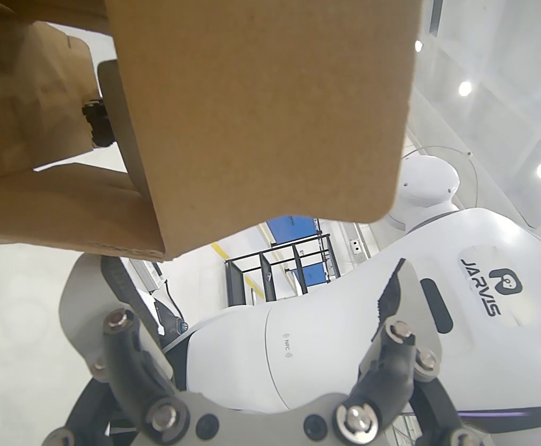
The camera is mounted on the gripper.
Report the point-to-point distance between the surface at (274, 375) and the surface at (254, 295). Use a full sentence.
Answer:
The vector from the surface at (274, 375) to the surface at (254, 295) has a length of 271.2 centimetres.
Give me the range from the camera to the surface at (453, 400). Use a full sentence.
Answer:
The surface at (453, 400) lies at roughly 27.0 centimetres from the camera.
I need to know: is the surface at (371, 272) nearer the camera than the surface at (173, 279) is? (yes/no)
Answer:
Yes.
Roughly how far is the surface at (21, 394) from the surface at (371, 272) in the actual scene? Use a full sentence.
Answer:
The surface at (21, 394) and the surface at (371, 272) are 46.1 centimetres apart.
